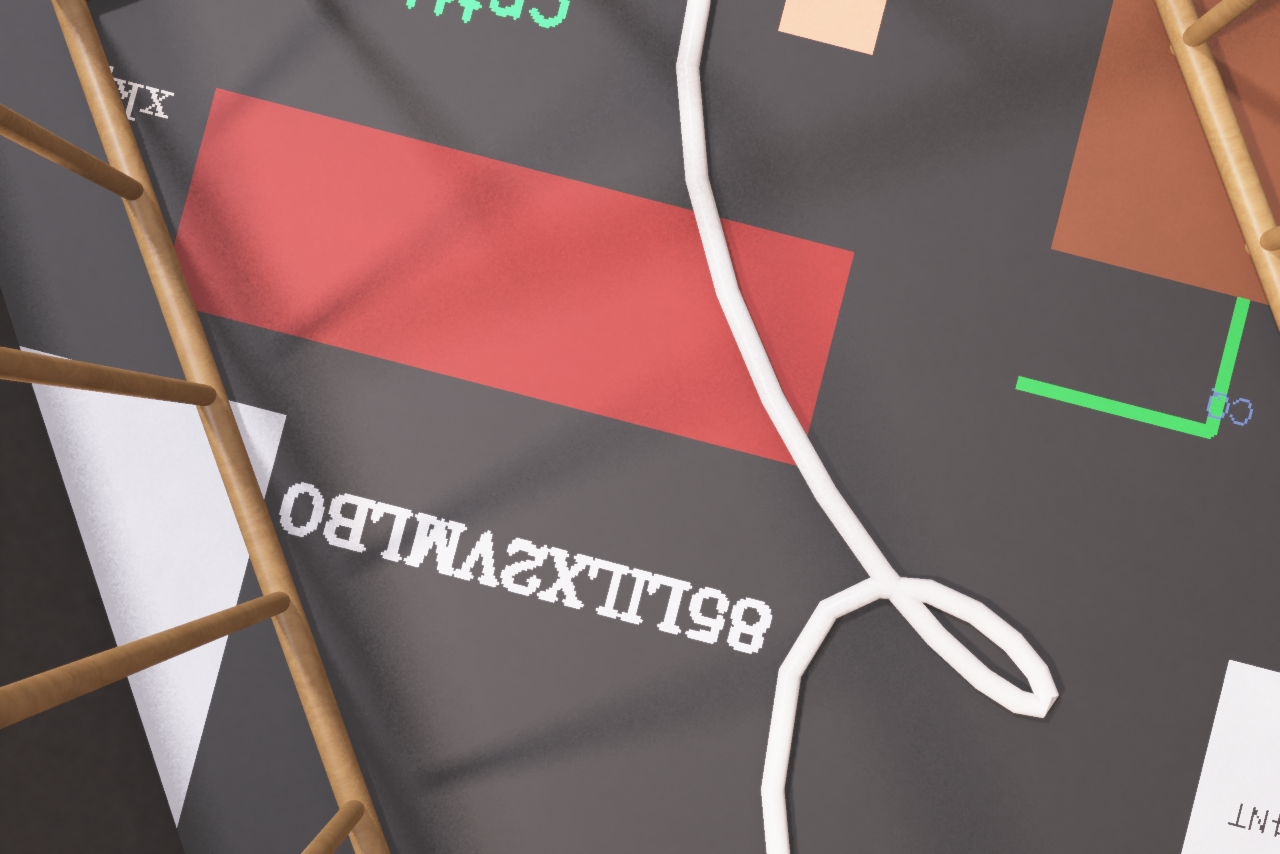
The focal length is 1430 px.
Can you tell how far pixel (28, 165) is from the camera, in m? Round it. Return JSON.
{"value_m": 0.33}
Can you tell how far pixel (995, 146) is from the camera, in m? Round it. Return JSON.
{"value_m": 0.33}
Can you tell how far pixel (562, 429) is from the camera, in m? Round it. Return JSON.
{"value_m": 0.33}
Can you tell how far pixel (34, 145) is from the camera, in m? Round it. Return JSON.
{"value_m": 0.27}
